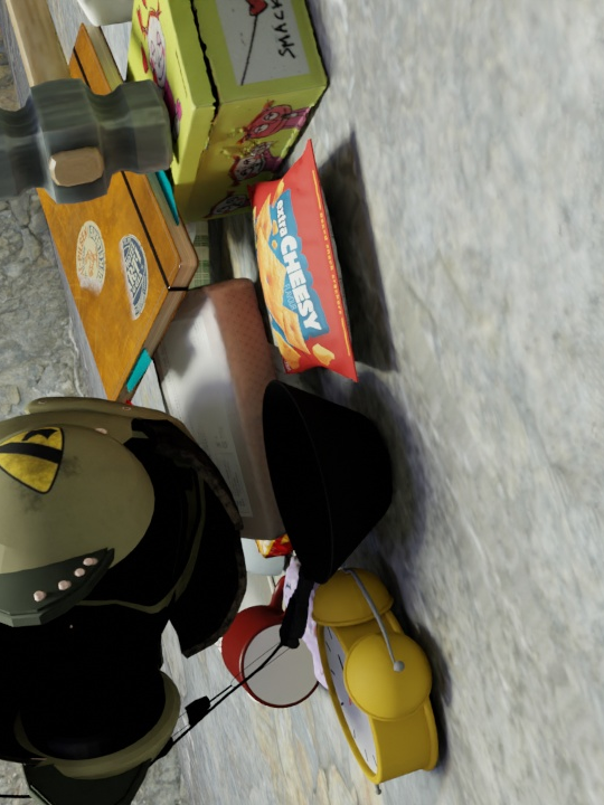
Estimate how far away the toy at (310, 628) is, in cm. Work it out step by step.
Edge pixels: (291, 557), (325, 688)
Actual size ≈ 10.3 cm
Size in pixels = √((325 − 291)² + (688 − 557)²) = 135 px
Focal length ≈ 1030 px
Distance from the camera = focal length × actual size / size in pixels = 1030 × 10.3 / 135 = 78.6 cm
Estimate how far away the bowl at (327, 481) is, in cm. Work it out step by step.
Edge pixels: (276, 381), (323, 583)
Actual size ≈ 12.4 cm
Size in pixels = √((323 − 276)² + (583 − 381)²) = 207 px
Distance from the camera = focal length × actual size / size in pixels = 1030 × 12.4 / 207 = 61.7 cm
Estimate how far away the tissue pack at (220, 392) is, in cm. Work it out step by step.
Edge pixels: (196, 288), (259, 539)
Actual size ≈ 18.4 cm
Size in pixels = √((259 − 196)² + (539 − 288)²) = 259 px
Distance from the camera = focal length × actual size / size in pixels = 1030 × 18.4 / 259 = 73.2 cm
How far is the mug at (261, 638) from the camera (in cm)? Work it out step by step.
Edge pixels: (247, 607), (286, 708)
Actual size ≈ 9.3 cm
Size in pixels = √((286 − 247)² + (708 − 607)²) = 108 px
Distance from the camera = focal length × actual size / size in pixels = 1030 × 9.3 / 108 = 88.7 cm
